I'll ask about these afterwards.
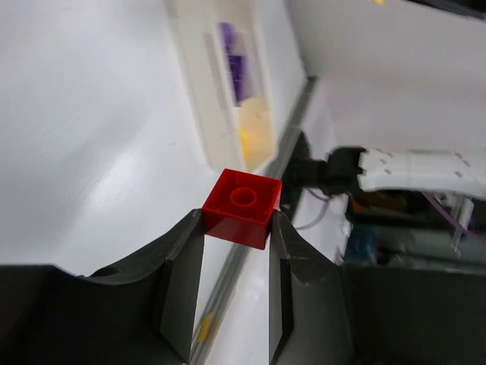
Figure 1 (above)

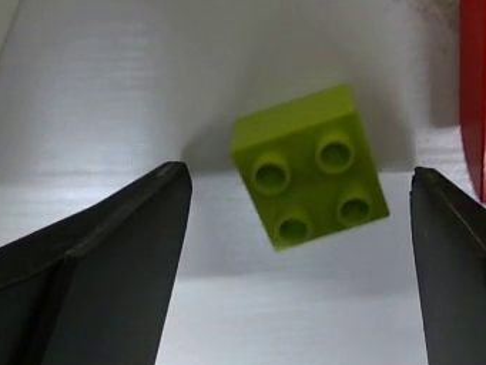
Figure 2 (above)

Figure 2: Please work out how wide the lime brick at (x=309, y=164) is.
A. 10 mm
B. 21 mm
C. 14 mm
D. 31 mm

D.

